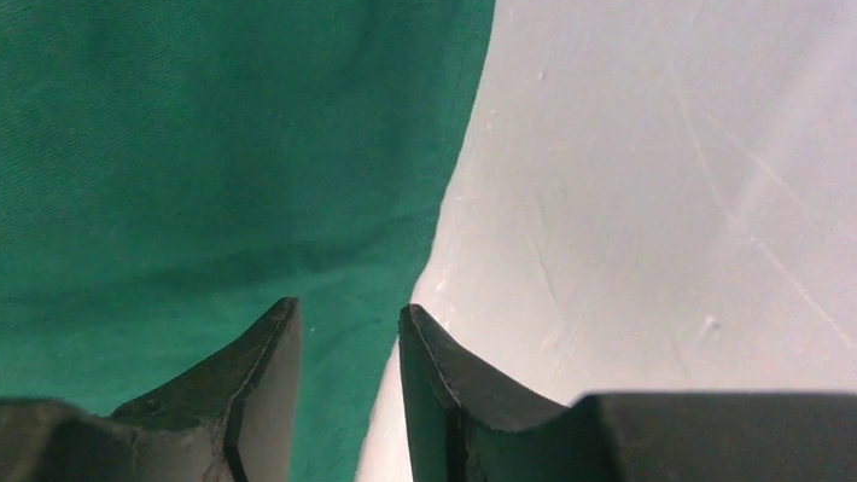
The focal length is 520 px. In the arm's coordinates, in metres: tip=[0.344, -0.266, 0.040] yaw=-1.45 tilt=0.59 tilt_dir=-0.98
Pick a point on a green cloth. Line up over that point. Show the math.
Green cloth: at (159, 126)
Going straight down, the gripper lands at: (312, 271)
Offset right in the picture ~ -0.035 m
Offset up in the picture ~ 0.057 m
Picture right, in the arm's axes = (cos(yaw), sin(yaw)) = (cos(-1.45), sin(-1.45)) = (0.121, -0.993)
Picture up, in the arm's axes = (-sin(yaw), cos(yaw)) = (0.993, 0.121)
Move = offset right * picture right + offset up * picture up = -0.035 * (0.121, -0.993) + 0.057 * (0.993, 0.121) = (0.052, 0.042) m
Target = tip + move = (0.344, -0.266) + (0.052, 0.042) = (0.396, -0.224) m
Length of the move = sqrt(0.052**2 + 0.042**2) = 0.067 m
Lined up before the move (within 0.02 m)? 0.067 >= 0.02, so no
